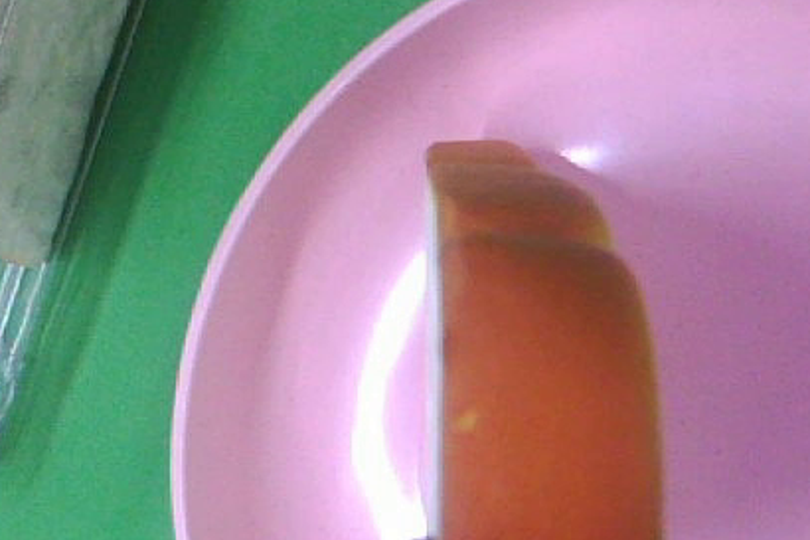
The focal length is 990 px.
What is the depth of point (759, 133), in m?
0.195
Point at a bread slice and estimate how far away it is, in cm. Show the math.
Pixel: (550, 539)
Edge pixels: (442, 501), (661, 498)
Size in pixels = sqrt((661 - 442)**2 + (501 - 498)**2) = 219 px
True size ~ 1.7 cm
Depth = focal length * true size / size in pixels = 990 * 1.7 / 219 = 7.7 cm
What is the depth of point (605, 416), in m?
0.075
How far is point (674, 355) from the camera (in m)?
0.200
